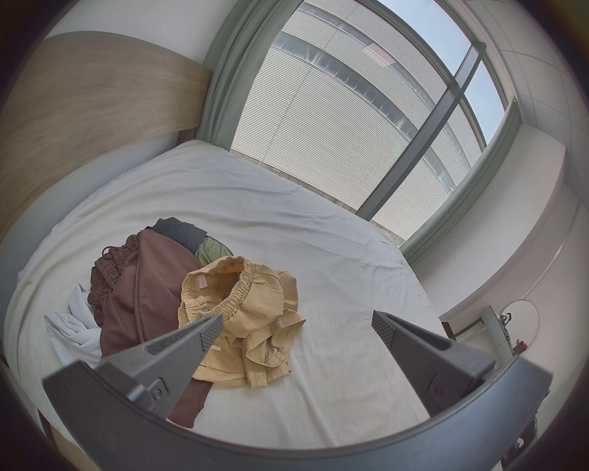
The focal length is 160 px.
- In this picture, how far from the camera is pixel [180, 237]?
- About 32.6 cm
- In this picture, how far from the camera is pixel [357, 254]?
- About 82.5 cm
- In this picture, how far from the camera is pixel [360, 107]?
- About 96.8 cm
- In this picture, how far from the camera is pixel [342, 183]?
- About 138.2 cm
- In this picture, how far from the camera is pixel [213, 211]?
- About 50.9 cm
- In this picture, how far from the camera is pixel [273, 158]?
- About 118.6 cm
